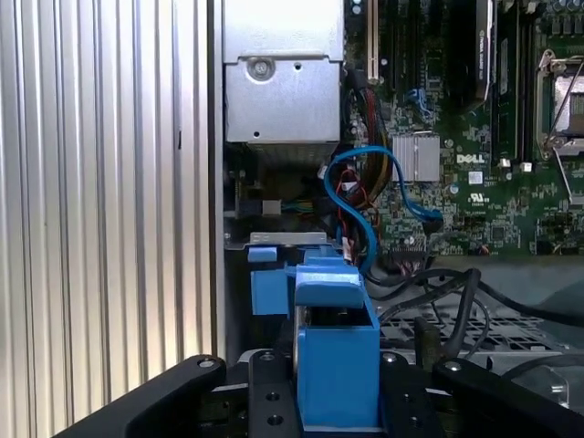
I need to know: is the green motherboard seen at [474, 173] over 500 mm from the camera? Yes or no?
no
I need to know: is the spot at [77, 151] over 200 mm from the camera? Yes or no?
yes
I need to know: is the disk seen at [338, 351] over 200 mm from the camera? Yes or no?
no
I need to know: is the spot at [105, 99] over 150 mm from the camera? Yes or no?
yes
